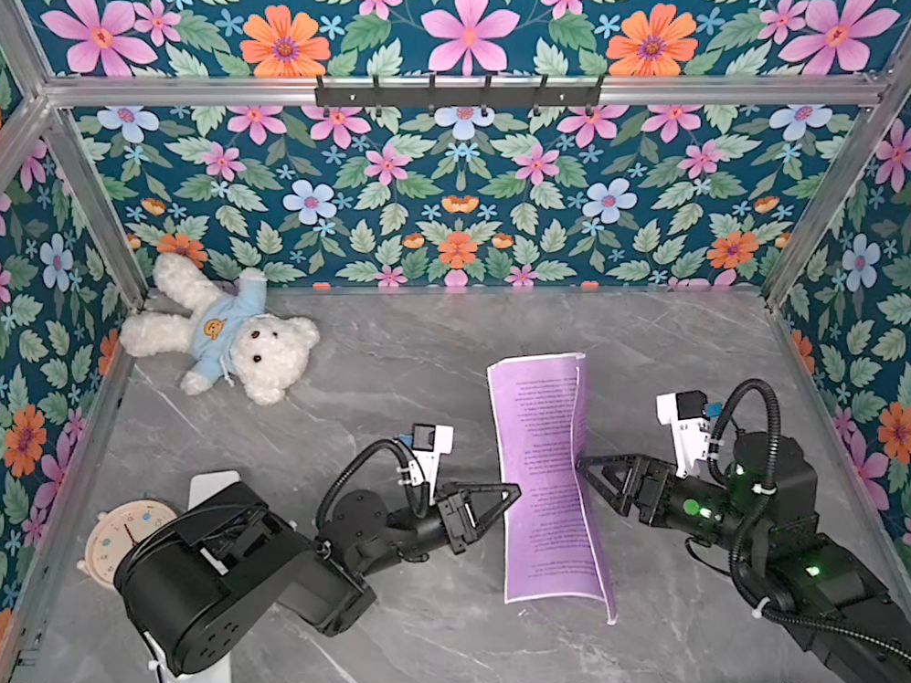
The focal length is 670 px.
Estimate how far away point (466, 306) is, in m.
1.226
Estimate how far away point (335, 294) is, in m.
1.240
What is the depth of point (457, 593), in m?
0.884
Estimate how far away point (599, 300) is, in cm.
122.4
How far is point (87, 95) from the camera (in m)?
0.939
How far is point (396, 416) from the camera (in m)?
1.055
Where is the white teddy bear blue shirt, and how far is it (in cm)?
(227, 331), 105.1 cm
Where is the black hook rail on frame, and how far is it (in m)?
(376, 96), 0.930 m
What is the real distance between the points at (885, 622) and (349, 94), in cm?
84.1
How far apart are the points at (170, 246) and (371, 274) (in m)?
0.359
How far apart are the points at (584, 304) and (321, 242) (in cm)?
48.5
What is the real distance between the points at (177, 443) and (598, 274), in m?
0.788
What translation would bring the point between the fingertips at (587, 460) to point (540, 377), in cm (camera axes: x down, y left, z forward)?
-9.2, 4.3, 6.0
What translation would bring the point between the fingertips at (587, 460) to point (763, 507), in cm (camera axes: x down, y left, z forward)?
1.0, -10.5, -18.5
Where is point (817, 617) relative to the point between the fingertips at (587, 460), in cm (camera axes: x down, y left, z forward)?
9.0, -13.0, -22.2
